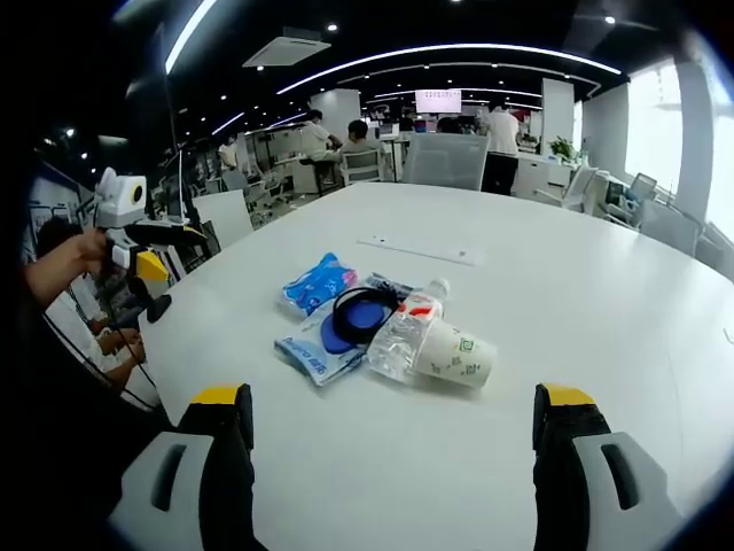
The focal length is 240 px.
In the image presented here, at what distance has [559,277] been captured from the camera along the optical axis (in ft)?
1.41

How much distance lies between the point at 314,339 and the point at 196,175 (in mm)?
6373

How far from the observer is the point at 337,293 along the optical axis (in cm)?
42.9

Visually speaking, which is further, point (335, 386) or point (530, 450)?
point (335, 386)

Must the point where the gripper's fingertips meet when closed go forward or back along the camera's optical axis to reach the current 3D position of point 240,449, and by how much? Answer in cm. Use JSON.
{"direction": "back", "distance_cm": 7.3}

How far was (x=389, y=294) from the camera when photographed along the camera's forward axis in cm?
39.8

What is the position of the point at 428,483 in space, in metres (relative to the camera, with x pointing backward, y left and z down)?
(-0.179, -0.040, 0.204)

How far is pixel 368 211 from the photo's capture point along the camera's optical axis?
810 mm

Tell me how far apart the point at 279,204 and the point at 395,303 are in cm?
435.1

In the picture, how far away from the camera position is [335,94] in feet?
15.05

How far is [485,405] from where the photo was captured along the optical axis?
24.6 centimetres

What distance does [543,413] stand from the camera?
7.6 cm

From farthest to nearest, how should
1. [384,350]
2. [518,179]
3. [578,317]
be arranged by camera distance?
[518,179], [578,317], [384,350]

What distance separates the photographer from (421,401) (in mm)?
263

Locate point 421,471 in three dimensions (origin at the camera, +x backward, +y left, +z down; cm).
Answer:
(-19.2, -3.3, 19.6)

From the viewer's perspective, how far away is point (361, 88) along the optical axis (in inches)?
191.78

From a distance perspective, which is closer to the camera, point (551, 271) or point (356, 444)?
point (356, 444)

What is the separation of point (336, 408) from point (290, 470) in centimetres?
10.0

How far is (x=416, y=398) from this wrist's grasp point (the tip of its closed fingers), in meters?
0.17

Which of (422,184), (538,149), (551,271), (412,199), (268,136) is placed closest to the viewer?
(551,271)

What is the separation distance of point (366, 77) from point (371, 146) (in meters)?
3.55

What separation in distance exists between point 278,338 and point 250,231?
2.16 m

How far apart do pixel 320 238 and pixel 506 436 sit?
63.4cm

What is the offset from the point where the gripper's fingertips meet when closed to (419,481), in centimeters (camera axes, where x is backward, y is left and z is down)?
(-5.5, -1.9, 14.7)

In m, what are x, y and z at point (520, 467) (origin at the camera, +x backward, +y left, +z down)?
(-0.173, -0.140, 0.200)

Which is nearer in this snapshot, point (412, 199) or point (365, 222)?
point (365, 222)

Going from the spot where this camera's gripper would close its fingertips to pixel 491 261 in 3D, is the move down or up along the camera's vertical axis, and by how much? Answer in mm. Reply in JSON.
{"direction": "up", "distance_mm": 98}
